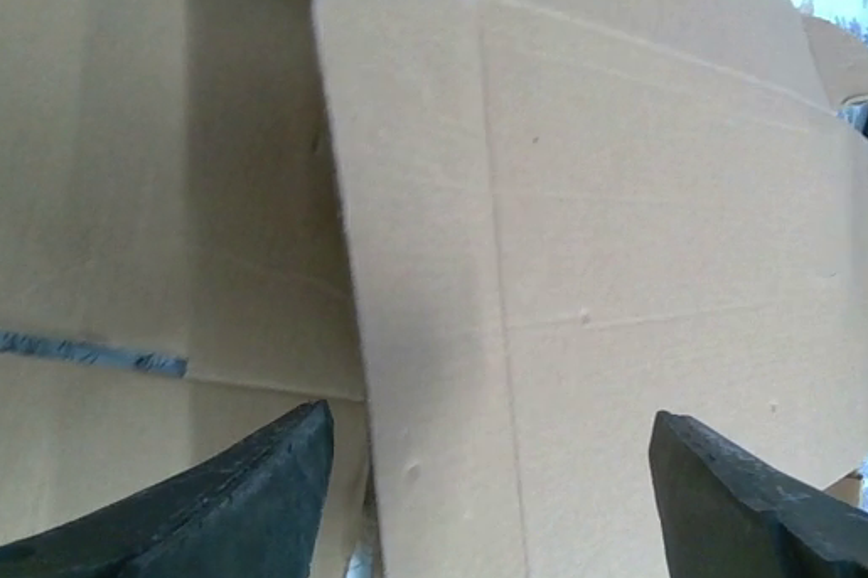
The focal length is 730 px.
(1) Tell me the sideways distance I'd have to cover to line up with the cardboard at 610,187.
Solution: For the cardboard at 610,187: 1.4 inches right.
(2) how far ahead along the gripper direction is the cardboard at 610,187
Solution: 3.7 inches forward.
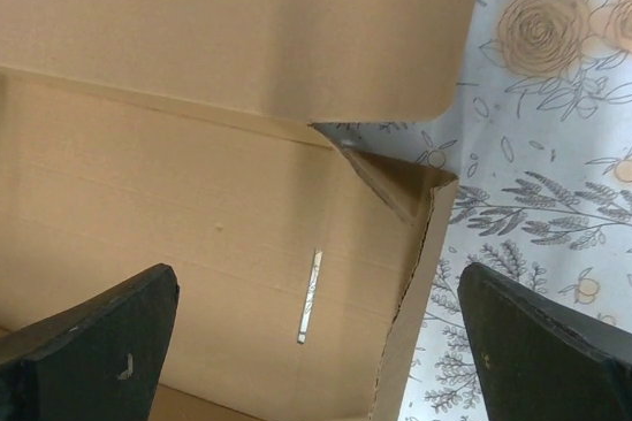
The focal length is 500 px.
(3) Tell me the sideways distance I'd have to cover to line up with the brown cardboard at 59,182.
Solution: For the brown cardboard at 59,182: 6.8 inches left.
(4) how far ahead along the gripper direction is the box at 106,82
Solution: 4.6 inches forward.
